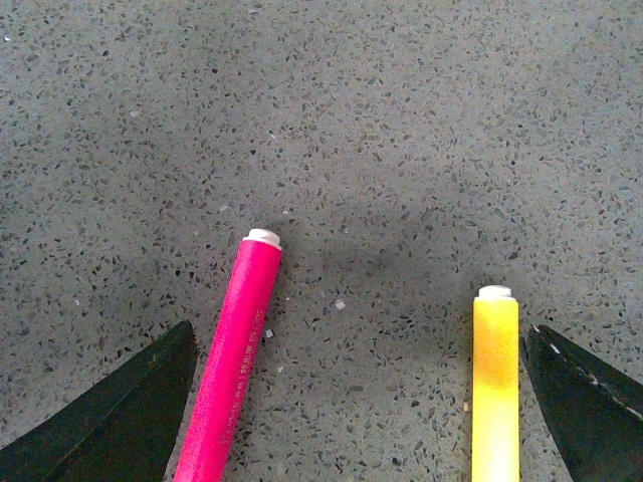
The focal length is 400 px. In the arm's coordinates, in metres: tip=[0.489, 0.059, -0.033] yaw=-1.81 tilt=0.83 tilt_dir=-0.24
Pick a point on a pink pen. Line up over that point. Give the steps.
Pink pen: at (219, 399)
Where the gripper would land: (341, 346)
Gap right in the picture ≈ -0.040 m
Gap up in the picture ≈ -0.018 m
Picture right, in the arm's axes = (cos(yaw), sin(yaw)) = (cos(-1.81), sin(-1.81)) = (-0.237, -0.972)
Picture up, in the arm's axes = (-sin(yaw), cos(yaw)) = (0.972, -0.237)
Move = gap right · picture right + gap up · picture up = -0.040 · (-0.237, -0.972) + (-0.018) · (0.972, -0.237) = (-0.008, 0.043) m
Goal = tip + move = (0.489, 0.059) + (-0.008, 0.043) = (0.481, 0.102) m
Distance to move = √((-0.008)² + 0.043²) = 0.044 m
Lined up already (within 0.02 m)? 0.044 ≥ 0.02, so no
